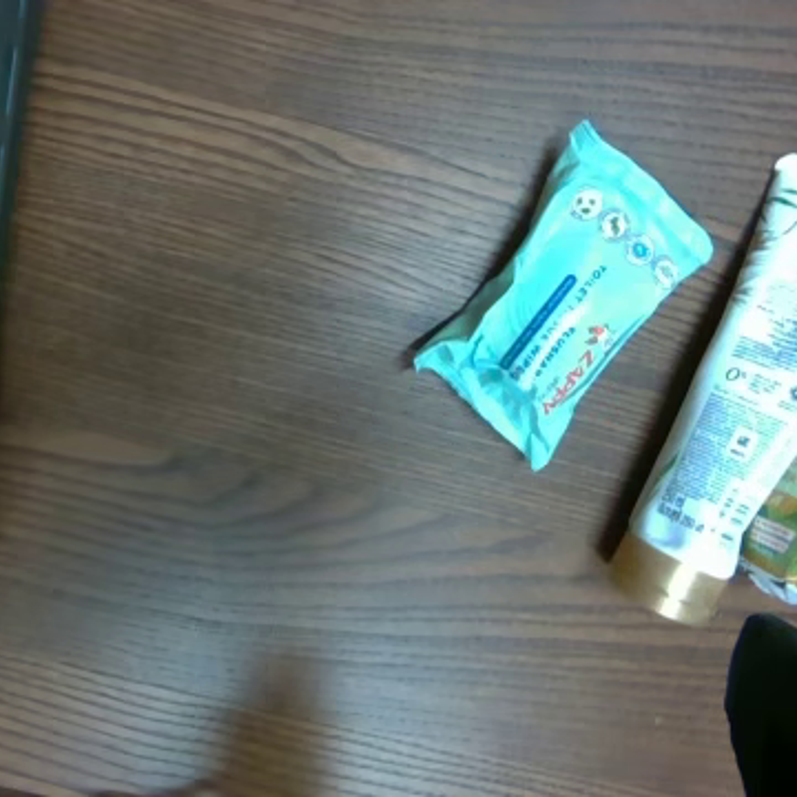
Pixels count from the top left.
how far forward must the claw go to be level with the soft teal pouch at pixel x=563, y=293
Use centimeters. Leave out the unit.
22.4
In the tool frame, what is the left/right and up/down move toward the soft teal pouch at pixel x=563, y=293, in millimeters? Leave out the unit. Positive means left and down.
(-95, 21)
